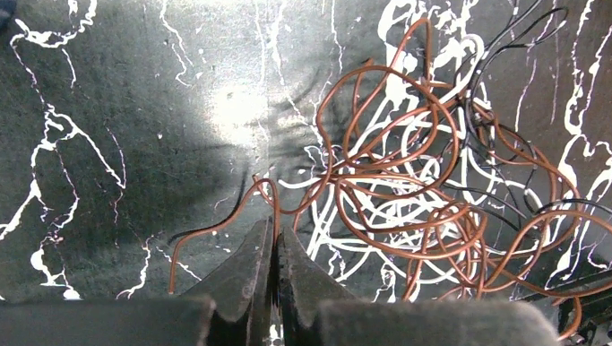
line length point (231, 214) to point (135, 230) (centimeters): 4.4
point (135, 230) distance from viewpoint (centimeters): 16.6
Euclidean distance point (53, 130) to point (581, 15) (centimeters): 27.2
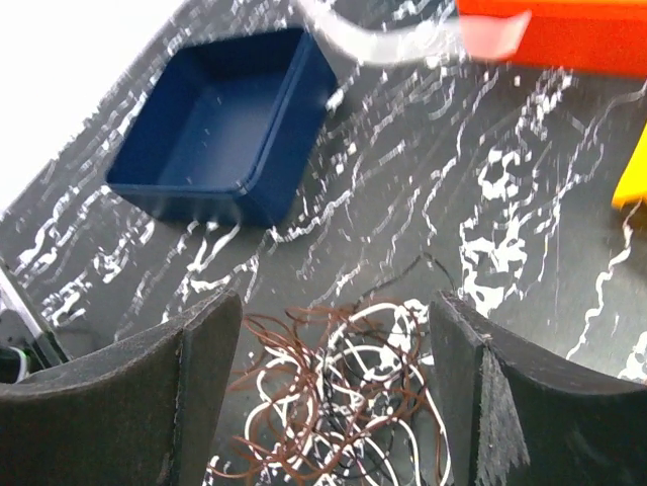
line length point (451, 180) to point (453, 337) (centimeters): 23.9
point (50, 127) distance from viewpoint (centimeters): 65.4
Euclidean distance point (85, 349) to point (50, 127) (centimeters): 38.5
